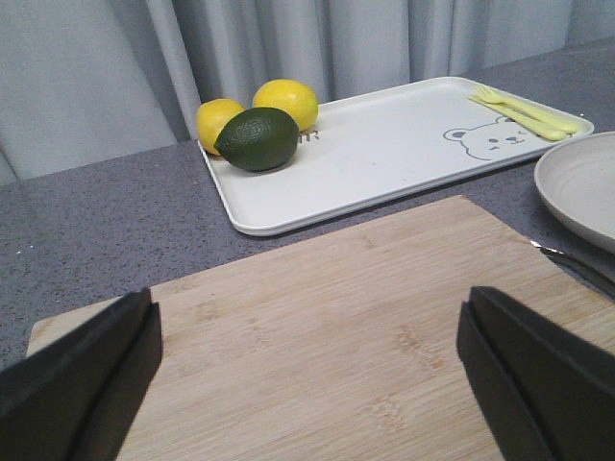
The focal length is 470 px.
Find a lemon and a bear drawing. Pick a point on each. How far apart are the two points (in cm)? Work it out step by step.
Lemon: at (286, 95), depth: about 54.6 cm
Bear drawing: at (492, 141), depth: about 49.7 cm
Offset across the image: about 22.6 cm
Depth offset = 54.6 - 49.7 = 4.9 cm
Distance = sqrt(offset across the image^2 + depth offset^2) = sqrt(22.6^2 + 4.9^2) = 23.1 cm
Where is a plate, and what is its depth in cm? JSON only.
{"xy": [575, 173], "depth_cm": 41.1}
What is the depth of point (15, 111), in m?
0.55
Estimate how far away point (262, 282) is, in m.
0.32
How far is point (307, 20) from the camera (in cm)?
61.4
